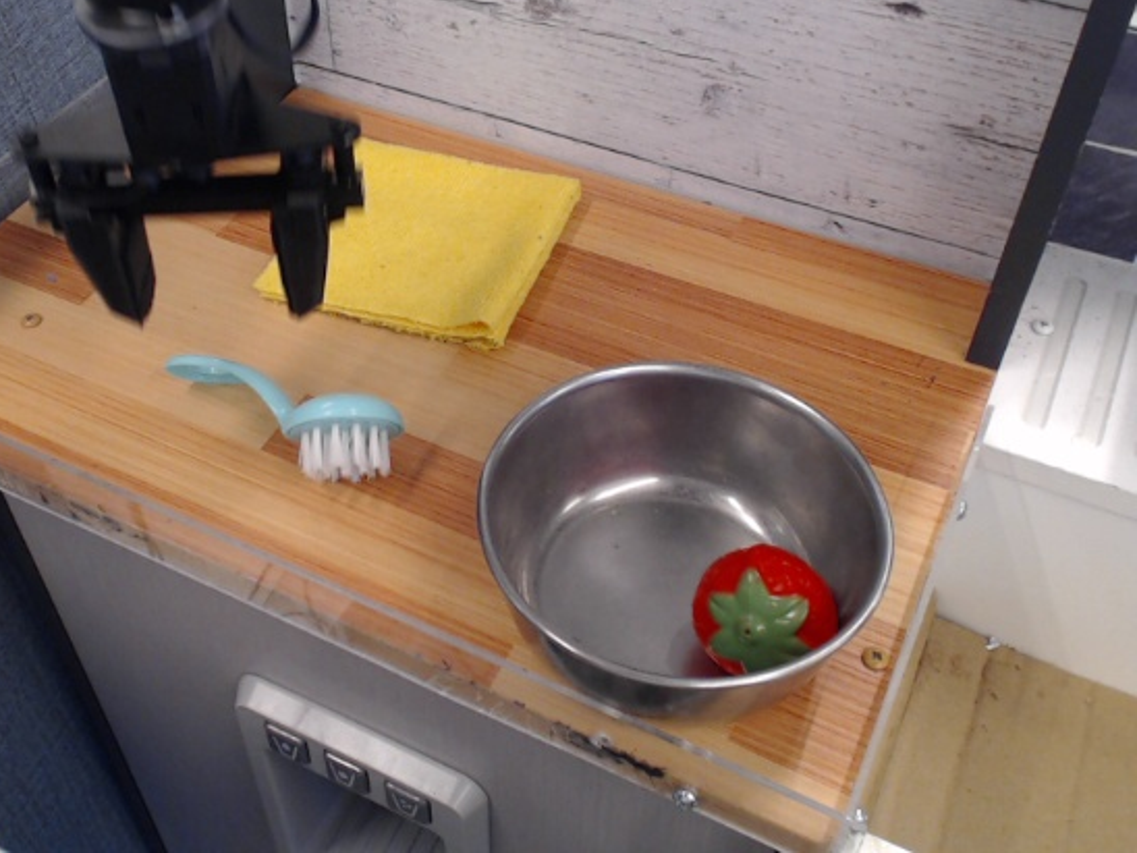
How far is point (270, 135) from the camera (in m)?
0.367
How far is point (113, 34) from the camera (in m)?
0.325
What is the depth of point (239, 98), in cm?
37.8
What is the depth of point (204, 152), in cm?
36.0
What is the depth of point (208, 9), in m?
0.331
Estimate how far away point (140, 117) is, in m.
0.350
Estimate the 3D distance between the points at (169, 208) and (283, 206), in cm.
3.8
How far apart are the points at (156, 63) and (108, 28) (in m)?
0.015
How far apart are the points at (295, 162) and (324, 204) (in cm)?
1.6
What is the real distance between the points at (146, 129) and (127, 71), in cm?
2.0
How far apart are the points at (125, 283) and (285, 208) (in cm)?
6.1
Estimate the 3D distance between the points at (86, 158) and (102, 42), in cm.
4.8
